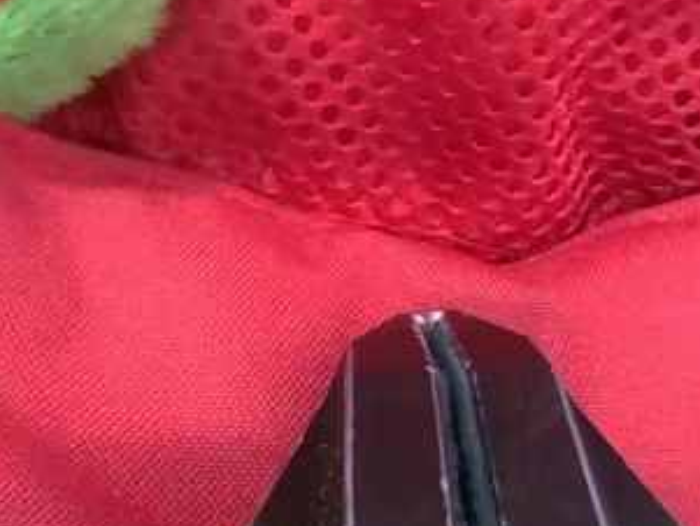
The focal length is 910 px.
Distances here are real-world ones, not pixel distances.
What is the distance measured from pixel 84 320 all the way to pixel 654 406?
0.061 m

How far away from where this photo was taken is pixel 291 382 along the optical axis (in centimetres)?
9.4

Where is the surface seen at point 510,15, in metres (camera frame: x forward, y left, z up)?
(0.098, -0.017, 0.026)

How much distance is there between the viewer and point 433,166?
0.356 feet

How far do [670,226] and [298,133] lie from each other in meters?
0.048

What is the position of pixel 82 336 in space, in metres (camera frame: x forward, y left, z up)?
(0.092, 0.027, -0.007)

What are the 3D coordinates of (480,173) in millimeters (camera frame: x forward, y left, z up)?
(109, -15, 11)

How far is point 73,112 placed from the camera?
0.104 metres

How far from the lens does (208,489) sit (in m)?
0.085

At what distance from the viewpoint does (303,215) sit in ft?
0.360

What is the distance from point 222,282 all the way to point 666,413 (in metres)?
0.050

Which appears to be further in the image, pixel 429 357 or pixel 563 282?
pixel 563 282

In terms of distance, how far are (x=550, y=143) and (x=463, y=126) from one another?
10 millimetres

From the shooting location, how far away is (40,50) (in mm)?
92

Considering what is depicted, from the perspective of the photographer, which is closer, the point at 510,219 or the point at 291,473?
the point at 291,473

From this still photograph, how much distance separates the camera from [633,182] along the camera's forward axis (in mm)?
115

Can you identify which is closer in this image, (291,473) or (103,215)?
(291,473)

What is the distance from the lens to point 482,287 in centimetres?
10.8

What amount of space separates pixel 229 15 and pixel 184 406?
0.042 meters

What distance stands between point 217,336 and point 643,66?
5.7 cm

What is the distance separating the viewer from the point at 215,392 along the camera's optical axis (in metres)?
0.091
